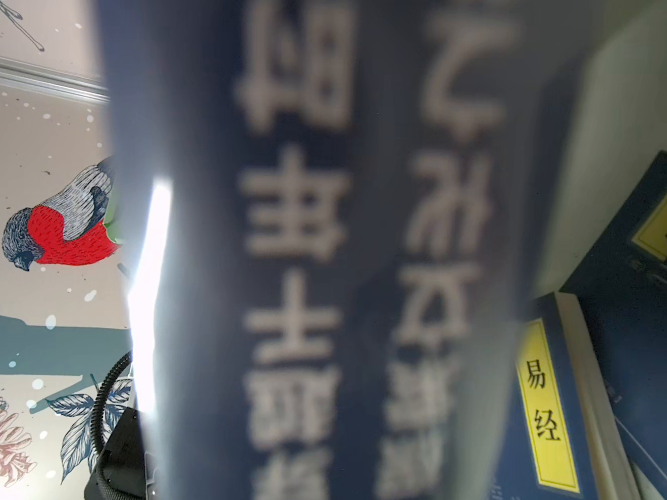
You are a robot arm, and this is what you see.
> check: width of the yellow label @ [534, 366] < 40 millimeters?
yes
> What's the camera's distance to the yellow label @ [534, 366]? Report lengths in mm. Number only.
224
